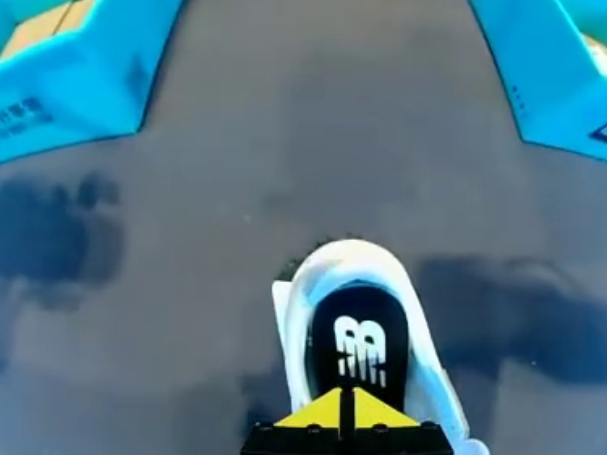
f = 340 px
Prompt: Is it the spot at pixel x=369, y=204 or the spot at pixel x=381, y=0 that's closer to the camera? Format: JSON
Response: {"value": "spot at pixel x=369, y=204"}

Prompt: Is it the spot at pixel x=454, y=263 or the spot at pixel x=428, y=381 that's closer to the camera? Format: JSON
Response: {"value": "spot at pixel x=428, y=381"}

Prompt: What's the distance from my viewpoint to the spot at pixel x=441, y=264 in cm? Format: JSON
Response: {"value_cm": 28.0}

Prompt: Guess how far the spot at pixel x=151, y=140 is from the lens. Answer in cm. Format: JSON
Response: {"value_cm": 30.3}

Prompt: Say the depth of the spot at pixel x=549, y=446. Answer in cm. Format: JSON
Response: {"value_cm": 23.1}

